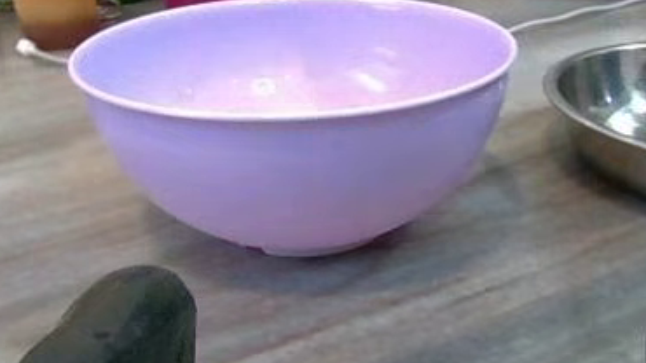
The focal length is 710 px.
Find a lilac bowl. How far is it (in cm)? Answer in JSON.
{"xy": [292, 126], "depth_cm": 17.2}
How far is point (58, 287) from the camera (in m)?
0.224
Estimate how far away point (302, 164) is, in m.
0.182
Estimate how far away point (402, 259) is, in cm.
23.5
